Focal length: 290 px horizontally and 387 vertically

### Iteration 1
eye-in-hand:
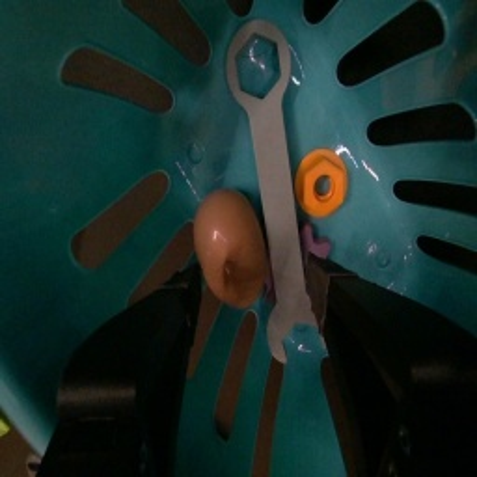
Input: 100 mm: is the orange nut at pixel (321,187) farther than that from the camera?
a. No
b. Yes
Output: b
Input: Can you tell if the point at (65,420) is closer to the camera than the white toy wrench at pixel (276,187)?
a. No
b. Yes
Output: b
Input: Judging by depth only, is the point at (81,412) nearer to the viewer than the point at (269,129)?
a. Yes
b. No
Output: a
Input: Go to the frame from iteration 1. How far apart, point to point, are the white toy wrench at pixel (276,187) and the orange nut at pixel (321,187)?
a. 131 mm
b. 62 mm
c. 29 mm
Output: c
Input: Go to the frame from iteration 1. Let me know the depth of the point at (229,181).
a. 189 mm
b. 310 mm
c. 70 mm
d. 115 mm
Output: a

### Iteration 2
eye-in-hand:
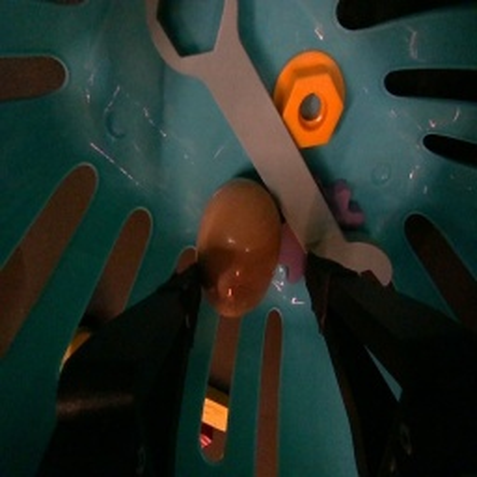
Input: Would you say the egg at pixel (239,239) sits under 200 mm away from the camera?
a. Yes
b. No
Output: a
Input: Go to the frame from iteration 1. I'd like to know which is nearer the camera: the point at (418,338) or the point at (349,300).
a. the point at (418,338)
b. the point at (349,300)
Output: a
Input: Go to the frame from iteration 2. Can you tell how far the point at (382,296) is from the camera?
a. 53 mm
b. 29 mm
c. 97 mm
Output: c
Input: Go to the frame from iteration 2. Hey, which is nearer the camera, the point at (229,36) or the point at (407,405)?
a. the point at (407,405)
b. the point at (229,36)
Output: a
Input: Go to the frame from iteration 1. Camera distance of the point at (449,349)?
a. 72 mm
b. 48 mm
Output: a
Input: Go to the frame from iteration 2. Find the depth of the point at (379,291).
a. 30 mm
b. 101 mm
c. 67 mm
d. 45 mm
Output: b
